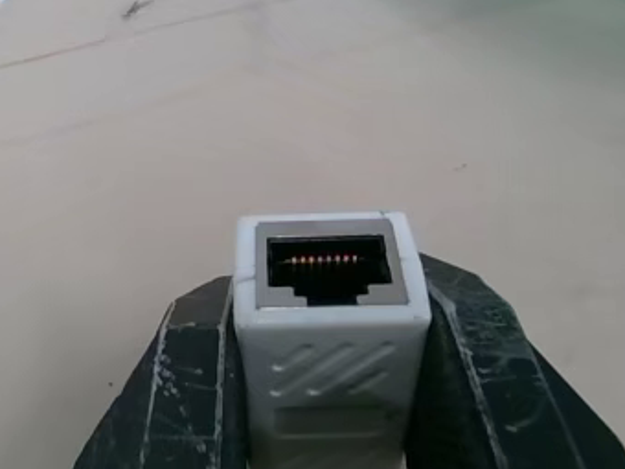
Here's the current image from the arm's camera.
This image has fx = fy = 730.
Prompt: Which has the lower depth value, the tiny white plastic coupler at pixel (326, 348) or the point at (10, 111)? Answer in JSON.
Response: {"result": "tiny white plastic coupler at pixel (326, 348)"}

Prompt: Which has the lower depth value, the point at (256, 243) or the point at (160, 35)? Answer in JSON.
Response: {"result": "point at (256, 243)"}

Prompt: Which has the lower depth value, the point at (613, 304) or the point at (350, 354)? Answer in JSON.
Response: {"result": "point at (350, 354)"}

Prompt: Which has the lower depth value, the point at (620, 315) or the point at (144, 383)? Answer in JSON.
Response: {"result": "point at (144, 383)"}

